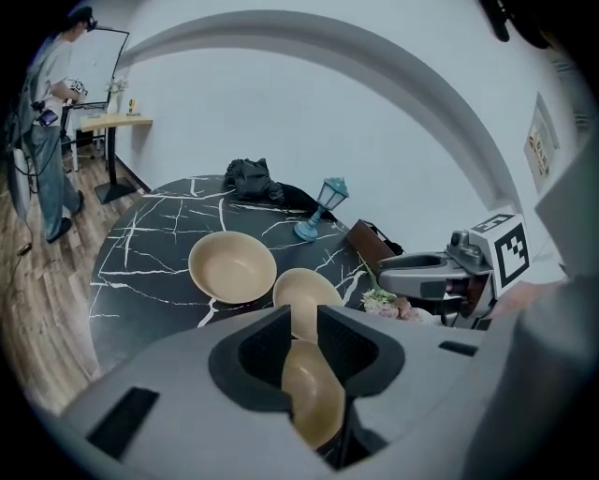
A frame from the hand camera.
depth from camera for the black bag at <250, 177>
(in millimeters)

386 mm.

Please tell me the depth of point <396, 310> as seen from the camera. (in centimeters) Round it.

26 cm.

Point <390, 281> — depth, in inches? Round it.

6 in.

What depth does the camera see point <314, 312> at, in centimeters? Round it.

22 cm.

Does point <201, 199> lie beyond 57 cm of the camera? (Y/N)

N.

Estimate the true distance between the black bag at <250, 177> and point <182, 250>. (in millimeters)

283 mm.

